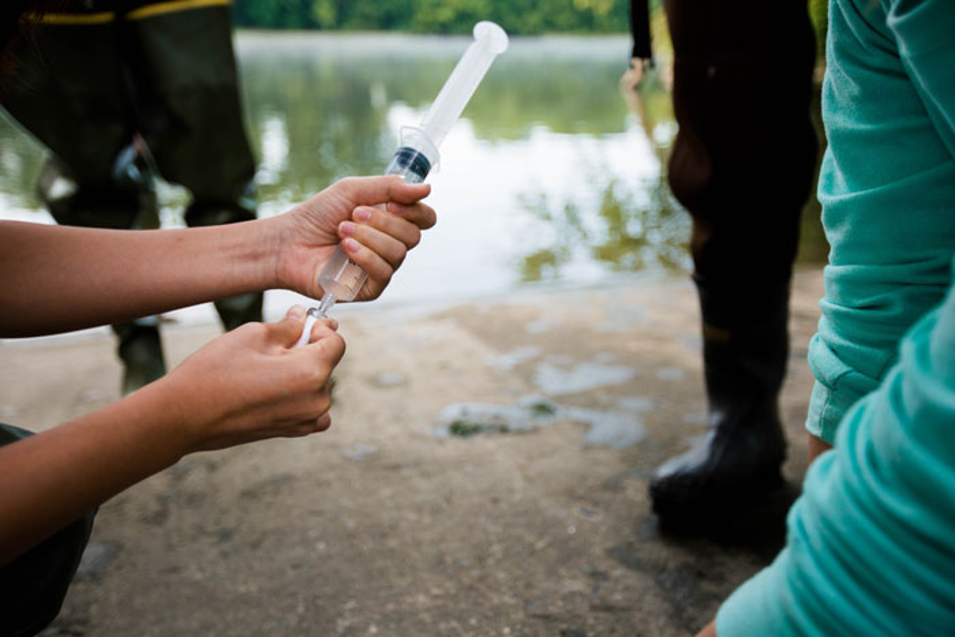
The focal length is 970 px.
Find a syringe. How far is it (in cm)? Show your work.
Position in the image: (416, 156)
Opposite edges: (299, 344), (495, 25)
Apparent size = √((495 − 299)² + (344 − 25)²) = 374 px
True size ≈ 25.0 cm
Depth = focal length × true size / apparent size = 970 × 25.0 / 374 = 64.8 cm
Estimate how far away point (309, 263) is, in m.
0.68
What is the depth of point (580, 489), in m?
0.90
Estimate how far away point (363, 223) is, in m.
0.63
